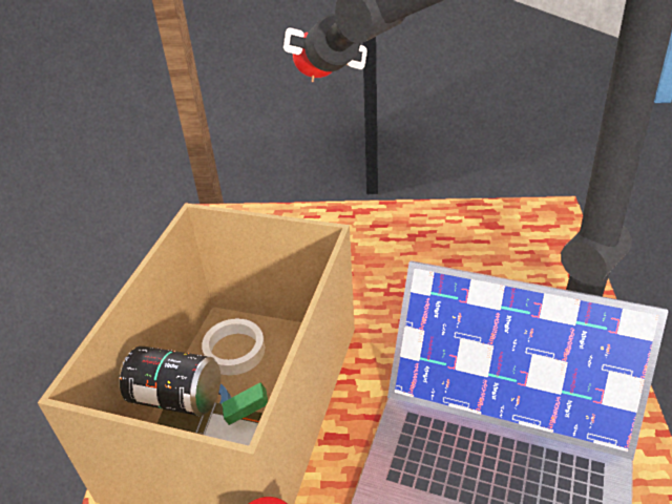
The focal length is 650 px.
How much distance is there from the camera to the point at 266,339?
106.7 cm

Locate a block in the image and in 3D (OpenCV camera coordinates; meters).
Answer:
[245, 403], at (-0.113, 0.189, 0.812)

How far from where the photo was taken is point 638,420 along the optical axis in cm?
85.8

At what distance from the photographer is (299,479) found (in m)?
0.862

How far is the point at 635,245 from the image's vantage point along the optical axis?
238.0 centimetres

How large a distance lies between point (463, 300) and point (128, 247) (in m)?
1.891

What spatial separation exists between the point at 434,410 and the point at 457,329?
124mm

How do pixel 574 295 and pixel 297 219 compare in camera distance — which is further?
pixel 297 219

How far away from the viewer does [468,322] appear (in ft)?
2.985

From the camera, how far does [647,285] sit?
222.6 cm

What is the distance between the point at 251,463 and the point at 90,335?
0.893ft

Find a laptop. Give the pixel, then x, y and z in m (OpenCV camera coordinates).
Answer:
[510,394], at (0.239, 0.195, 0.904)

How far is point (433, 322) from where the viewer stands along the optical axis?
925 millimetres

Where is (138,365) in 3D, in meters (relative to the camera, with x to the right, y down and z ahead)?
(-0.247, 0.142, 0.811)

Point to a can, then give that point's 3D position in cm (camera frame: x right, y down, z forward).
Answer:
[170, 380], at (-20.2, 15.7, 79.3)

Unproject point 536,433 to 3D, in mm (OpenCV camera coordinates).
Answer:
(272, 247, 900)

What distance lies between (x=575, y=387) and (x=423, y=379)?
7.98 inches

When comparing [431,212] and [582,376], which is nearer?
[582,376]

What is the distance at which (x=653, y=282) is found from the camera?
7.324 feet

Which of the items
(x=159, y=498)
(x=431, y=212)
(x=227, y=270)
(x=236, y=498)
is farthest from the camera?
(x=431, y=212)
